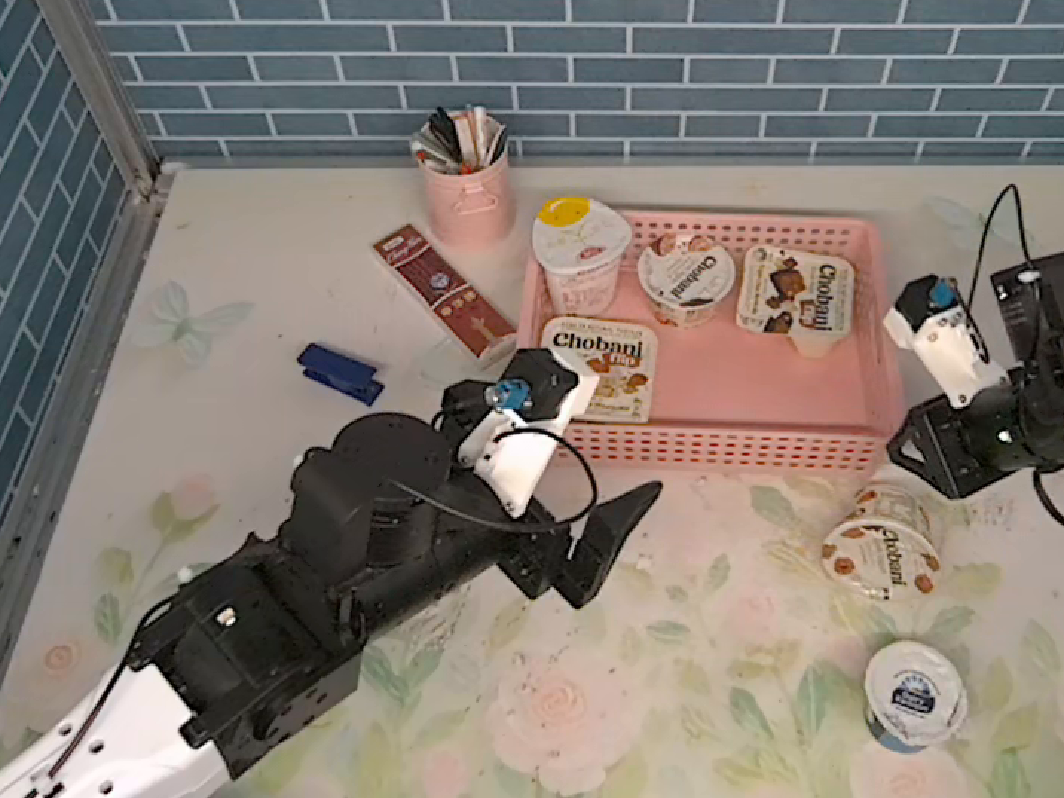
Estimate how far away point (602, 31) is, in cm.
113.5
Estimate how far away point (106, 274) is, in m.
1.19
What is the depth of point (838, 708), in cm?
86.0
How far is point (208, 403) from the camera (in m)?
1.04
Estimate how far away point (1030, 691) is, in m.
0.87
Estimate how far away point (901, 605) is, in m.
0.91
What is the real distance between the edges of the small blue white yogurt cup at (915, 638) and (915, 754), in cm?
8.0
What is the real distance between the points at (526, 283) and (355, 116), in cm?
34.1
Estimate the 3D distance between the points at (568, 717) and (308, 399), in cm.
38.9
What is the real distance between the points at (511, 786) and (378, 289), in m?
0.50
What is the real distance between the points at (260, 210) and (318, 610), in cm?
74.2
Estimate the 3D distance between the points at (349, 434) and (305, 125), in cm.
77.9
